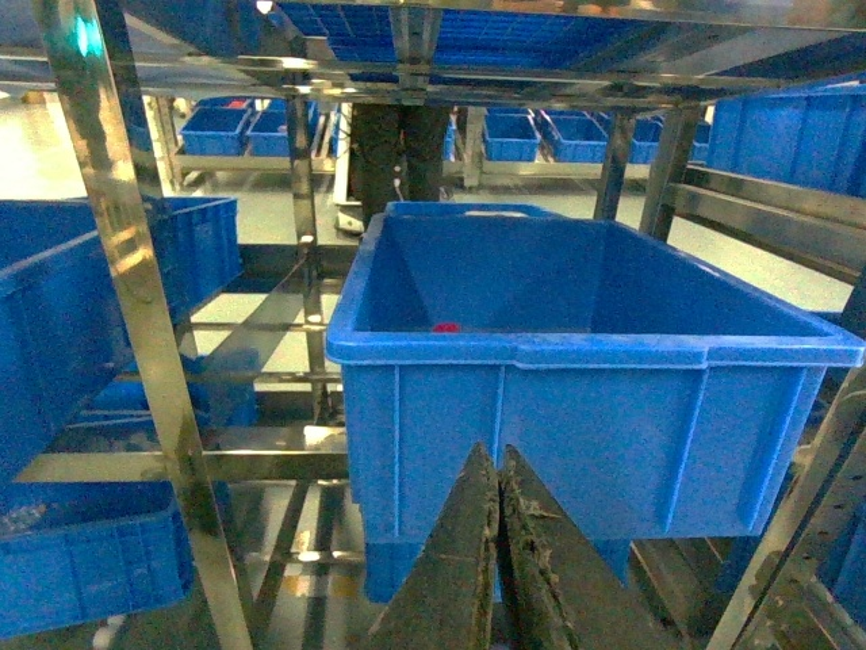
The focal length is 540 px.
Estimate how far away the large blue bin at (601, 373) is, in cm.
35.8
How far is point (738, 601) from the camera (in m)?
0.727
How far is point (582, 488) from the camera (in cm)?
38.5
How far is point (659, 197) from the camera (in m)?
1.093
